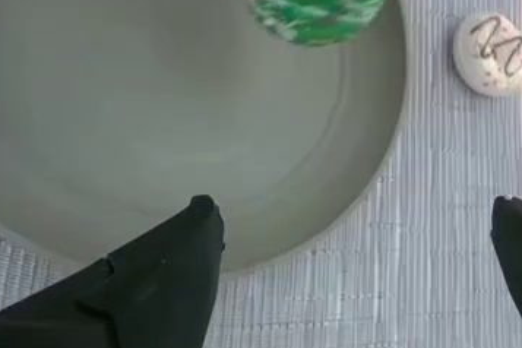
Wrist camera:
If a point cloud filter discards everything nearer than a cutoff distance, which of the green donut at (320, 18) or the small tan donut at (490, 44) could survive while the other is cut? The small tan donut.
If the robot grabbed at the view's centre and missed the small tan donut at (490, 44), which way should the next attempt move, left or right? Right.
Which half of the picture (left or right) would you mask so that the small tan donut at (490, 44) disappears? Right.
